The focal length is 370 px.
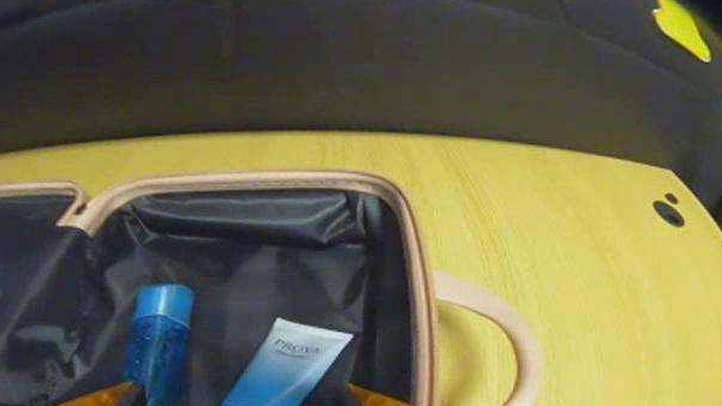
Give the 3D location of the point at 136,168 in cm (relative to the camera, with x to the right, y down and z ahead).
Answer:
(-24.9, -5.5, 35.9)

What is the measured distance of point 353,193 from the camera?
0.27 m

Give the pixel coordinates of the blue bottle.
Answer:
(159, 354)

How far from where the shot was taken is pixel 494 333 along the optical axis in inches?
9.63

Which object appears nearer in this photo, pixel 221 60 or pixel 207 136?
pixel 221 60

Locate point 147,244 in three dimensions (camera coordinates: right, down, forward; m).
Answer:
(-0.168, 0.034, 0.252)

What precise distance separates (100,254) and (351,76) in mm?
309

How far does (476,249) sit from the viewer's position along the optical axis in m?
0.32

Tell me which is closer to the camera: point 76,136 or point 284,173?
point 284,173

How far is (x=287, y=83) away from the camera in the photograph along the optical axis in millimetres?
367

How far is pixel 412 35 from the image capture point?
1.050ft

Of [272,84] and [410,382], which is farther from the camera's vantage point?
[272,84]

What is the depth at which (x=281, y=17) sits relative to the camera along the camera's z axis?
29.3 cm

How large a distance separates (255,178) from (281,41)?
0.17 meters

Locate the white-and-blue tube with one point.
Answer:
(268,393)

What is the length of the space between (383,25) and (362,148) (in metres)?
0.17

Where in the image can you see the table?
(602, 294)

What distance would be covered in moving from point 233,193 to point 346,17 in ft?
0.73

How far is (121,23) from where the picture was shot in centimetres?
25.4

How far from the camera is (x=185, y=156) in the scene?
0.38 meters

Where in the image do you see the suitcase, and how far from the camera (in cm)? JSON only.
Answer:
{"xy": [416, 294], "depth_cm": 19.4}

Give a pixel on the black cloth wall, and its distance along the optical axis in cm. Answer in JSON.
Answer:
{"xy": [230, 66], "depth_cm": 33.5}
